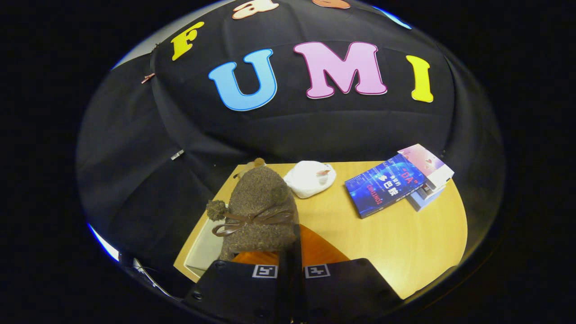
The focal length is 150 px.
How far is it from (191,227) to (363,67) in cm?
143.2

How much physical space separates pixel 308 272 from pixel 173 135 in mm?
1122

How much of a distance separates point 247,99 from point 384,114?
2.073ft

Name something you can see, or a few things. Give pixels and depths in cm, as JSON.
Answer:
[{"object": "bench", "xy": [405, 238], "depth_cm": 29.6}, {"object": "brown fuzzy shoe", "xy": [261, 211], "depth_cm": 13.4}]

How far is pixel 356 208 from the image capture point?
45.3 centimetres

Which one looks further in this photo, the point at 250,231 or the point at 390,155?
the point at 390,155

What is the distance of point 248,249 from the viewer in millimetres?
98

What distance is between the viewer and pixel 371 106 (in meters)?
0.517

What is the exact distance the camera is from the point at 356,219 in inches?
16.43

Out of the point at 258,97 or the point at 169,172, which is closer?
the point at 258,97

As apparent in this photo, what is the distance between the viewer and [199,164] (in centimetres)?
90.1

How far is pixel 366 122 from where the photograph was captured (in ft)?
1.877

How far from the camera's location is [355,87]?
472mm

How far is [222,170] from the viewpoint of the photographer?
0.971m

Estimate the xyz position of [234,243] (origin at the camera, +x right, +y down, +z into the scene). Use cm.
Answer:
(-4.9, 7.4, 10.4)

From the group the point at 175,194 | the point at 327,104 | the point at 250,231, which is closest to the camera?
the point at 250,231

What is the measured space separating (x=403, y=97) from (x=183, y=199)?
1422 mm

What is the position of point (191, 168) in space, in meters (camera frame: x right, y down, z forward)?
(-0.712, 0.009, 0.871)
